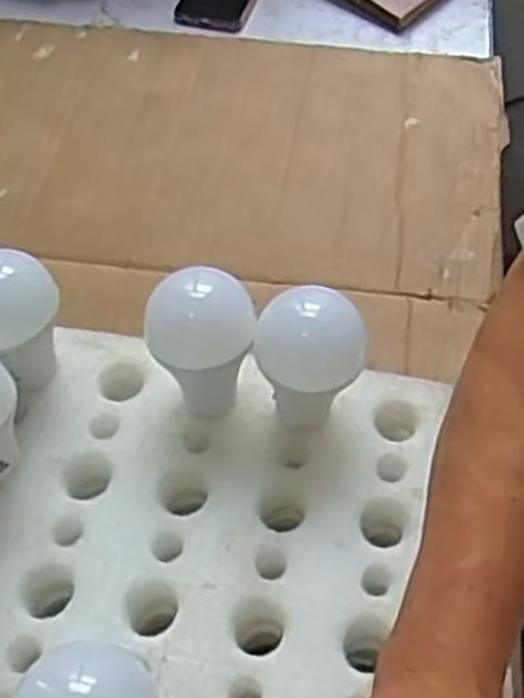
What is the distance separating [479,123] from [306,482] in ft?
1.429

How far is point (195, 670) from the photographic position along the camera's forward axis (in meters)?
0.527

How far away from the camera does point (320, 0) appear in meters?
0.952

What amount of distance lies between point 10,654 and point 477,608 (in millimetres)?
289

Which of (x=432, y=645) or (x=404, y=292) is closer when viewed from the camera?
(x=432, y=645)

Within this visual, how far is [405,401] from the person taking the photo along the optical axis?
23.92 inches

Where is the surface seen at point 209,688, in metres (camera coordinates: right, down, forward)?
(-0.026, 0.177, 0.521)

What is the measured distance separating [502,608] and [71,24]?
795 millimetres

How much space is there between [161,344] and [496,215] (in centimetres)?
36.6

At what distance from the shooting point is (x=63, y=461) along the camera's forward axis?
1.954 feet

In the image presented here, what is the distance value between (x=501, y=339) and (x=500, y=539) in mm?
88

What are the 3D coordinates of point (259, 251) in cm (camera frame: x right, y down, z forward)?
(-0.1, -8.3, 77.4)

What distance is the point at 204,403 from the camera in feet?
2.014

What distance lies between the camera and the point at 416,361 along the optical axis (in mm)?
719

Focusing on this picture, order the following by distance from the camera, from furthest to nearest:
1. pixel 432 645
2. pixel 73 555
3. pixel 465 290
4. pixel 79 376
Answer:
pixel 465 290 → pixel 79 376 → pixel 73 555 → pixel 432 645

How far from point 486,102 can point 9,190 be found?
1.490 feet

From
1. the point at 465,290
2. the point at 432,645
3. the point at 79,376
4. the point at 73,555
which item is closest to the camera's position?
the point at 432,645

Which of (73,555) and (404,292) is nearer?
(73,555)

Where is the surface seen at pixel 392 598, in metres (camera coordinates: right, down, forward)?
(0.074, 0.137, 0.539)

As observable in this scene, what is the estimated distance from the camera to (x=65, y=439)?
1.986 feet

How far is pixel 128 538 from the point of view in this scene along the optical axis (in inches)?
22.40

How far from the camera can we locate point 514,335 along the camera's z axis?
16.04 inches

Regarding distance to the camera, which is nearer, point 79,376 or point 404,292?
point 79,376
